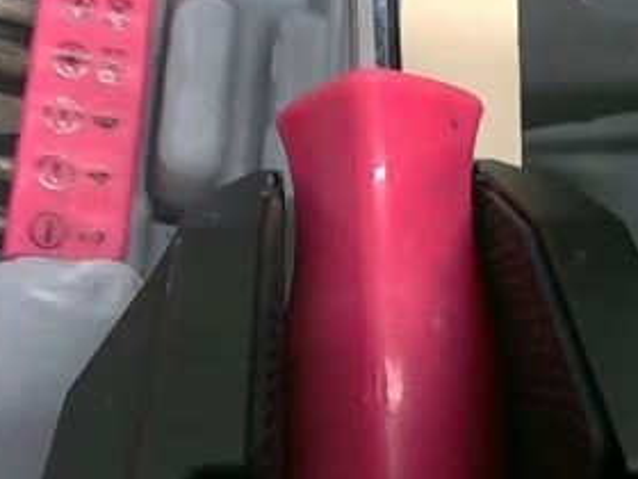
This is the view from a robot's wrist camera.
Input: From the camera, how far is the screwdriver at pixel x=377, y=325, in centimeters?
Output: 8 centimeters
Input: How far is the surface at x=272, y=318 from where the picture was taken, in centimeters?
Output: 7 centimeters
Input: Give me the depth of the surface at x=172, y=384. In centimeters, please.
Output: 7 centimeters
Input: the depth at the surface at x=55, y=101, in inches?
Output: 5 inches
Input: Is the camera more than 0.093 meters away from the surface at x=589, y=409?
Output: no
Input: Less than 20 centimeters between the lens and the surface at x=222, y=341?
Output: yes
